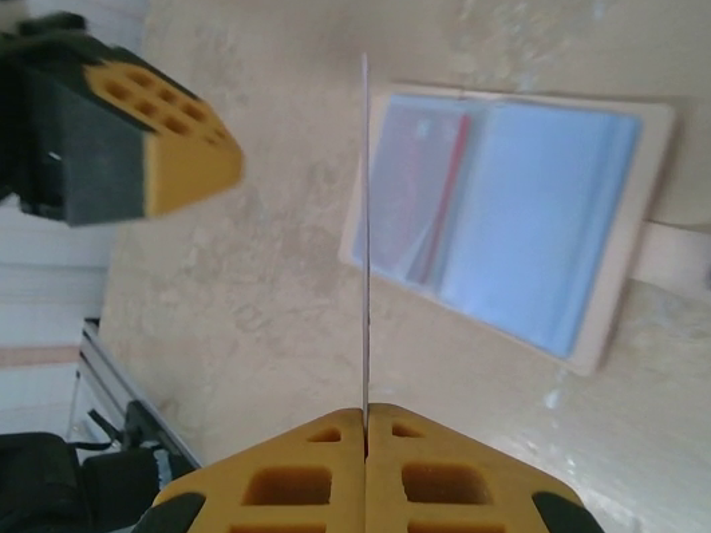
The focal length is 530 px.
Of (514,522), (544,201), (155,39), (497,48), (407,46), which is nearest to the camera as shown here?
(514,522)

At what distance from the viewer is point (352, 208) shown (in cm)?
31.7

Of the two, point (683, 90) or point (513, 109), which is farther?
point (513, 109)

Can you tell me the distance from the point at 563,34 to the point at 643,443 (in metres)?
0.167

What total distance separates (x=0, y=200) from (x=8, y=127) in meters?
0.031

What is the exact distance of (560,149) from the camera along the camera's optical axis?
8.50 inches

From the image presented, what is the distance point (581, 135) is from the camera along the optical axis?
210 millimetres

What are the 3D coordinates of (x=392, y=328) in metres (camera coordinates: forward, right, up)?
(0.287, 0.020, -0.033)

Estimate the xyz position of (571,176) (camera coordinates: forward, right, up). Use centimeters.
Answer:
(21.2, 8.8, 3.7)

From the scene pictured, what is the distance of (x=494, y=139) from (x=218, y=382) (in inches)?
11.83

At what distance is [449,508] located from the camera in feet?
0.205

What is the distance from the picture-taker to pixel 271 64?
0.395 m

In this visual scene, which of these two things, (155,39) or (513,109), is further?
(155,39)

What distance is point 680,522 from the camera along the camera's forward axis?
0.181m

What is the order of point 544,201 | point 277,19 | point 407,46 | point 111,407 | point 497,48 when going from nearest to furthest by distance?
point 544,201, point 497,48, point 407,46, point 277,19, point 111,407

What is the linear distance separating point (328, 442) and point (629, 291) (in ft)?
0.524

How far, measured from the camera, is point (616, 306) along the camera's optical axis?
0.199 meters

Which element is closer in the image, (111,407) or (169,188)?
(169,188)

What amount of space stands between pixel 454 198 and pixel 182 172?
12.9cm

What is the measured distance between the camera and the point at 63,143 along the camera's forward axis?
0.189 m

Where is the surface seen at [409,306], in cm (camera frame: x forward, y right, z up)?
(28.0, 2.8, -2.1)

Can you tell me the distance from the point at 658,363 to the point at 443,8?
0.199m

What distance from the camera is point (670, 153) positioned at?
18.6 cm
